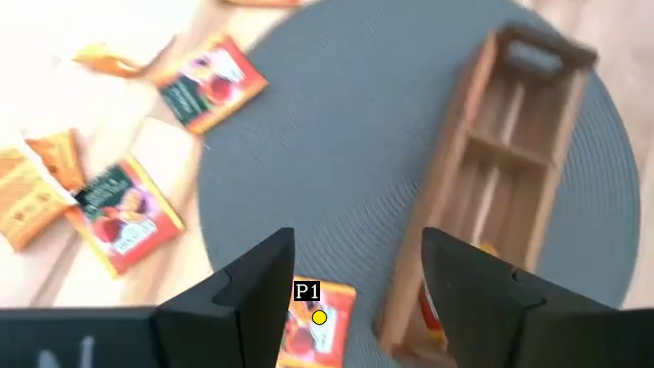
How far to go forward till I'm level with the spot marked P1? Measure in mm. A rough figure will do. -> 106 mm forward.
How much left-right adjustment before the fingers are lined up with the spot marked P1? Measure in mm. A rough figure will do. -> I'd say 18 mm to the left.
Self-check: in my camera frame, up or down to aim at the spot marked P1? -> Down, in the image.
